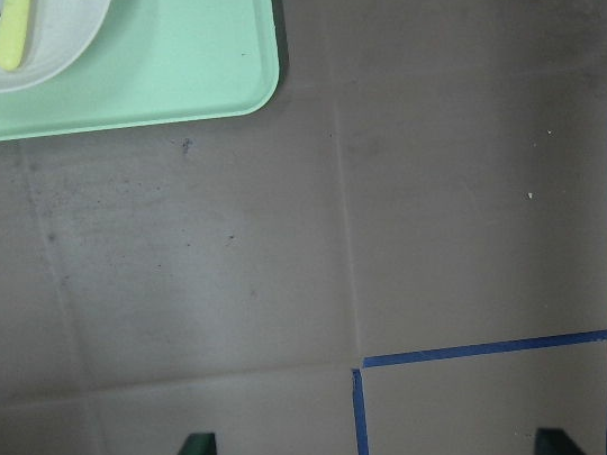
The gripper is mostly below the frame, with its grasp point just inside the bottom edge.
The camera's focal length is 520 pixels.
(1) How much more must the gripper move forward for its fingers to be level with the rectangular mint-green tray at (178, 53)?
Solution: 254 mm.
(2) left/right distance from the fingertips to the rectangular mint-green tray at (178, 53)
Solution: 133 mm left.
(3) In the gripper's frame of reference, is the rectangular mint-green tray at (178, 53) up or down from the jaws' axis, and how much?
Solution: 187 mm up.
